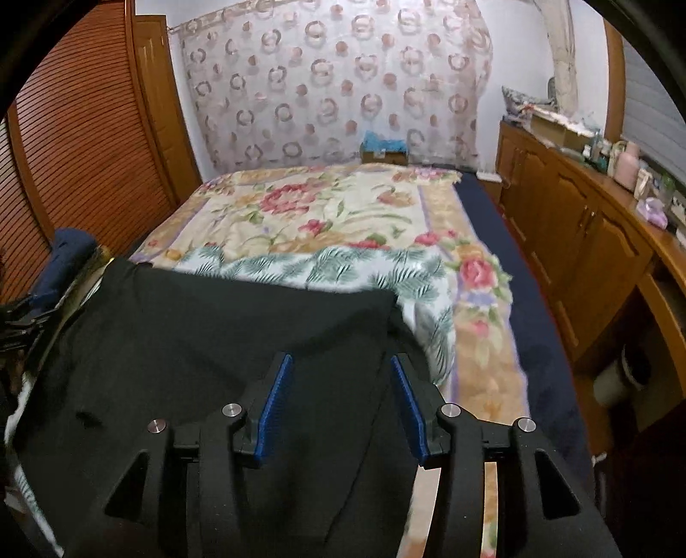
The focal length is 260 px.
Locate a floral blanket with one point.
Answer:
(326, 215)

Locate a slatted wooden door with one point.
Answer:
[86,142]

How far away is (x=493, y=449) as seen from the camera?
6.0 centimetres

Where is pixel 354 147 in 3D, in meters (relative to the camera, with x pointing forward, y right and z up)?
(1.849, 0.103, 1.130)

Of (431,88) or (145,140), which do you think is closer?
(145,140)

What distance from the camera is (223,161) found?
1.977 meters

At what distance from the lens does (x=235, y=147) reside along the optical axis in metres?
1.891

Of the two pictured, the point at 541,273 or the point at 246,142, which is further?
the point at 246,142

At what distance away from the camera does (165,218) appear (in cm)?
115.1

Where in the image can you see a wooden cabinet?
[579, 232]

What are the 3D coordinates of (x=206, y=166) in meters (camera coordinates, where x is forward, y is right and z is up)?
(1.957, -1.203, 1.132)

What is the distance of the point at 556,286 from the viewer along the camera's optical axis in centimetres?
102.4

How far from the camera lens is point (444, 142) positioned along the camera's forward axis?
66.56 inches

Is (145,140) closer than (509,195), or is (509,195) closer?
(145,140)

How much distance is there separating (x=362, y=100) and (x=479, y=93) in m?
0.897

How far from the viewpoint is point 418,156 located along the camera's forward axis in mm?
1816

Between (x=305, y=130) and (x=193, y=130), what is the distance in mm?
984

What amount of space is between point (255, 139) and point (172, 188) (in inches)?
39.28

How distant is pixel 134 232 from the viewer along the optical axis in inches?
37.49

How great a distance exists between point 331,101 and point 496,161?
135.0 cm
